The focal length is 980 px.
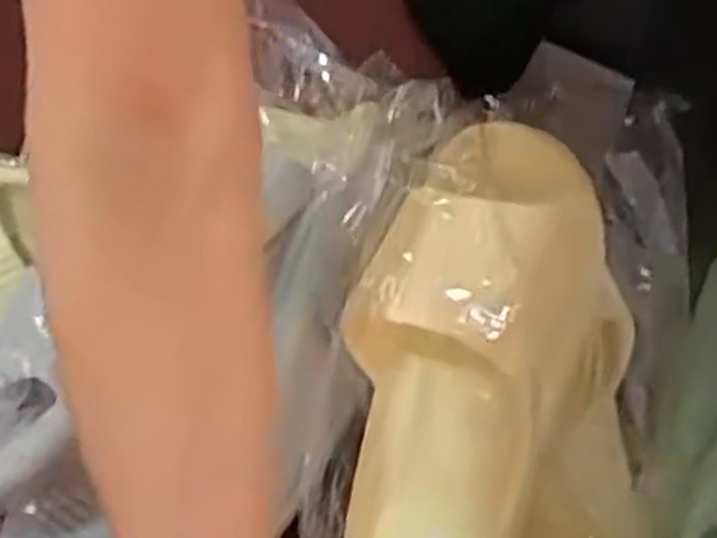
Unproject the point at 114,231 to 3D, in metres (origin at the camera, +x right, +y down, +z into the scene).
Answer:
(-0.069, -0.011, 0.282)

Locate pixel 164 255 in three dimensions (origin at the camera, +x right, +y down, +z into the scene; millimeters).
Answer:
(-56, -4, 288)

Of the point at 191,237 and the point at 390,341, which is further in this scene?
the point at 390,341

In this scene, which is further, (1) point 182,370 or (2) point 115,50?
(1) point 182,370

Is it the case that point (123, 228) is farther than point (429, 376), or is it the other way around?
point (429, 376)

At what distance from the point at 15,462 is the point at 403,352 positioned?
7.52 inches

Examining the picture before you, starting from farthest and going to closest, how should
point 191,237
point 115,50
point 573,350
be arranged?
point 573,350 → point 191,237 → point 115,50

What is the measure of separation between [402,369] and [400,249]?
62mm

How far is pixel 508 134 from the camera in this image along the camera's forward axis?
491 millimetres

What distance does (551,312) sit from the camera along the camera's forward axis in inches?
18.40

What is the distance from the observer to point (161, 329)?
0.29 m

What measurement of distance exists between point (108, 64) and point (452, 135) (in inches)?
11.08

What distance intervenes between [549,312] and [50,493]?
0.25 meters

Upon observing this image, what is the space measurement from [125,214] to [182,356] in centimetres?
4.7

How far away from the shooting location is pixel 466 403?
1.600 ft

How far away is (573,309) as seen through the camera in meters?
0.47

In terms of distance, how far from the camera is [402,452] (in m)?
0.49

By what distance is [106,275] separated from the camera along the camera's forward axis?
288mm

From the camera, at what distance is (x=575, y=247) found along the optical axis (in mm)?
474

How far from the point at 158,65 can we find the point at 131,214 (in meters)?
0.04

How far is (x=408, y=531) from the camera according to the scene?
476mm

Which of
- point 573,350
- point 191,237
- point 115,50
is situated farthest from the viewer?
point 573,350

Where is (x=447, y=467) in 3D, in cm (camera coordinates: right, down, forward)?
(4.4, 9.7, 48.1)
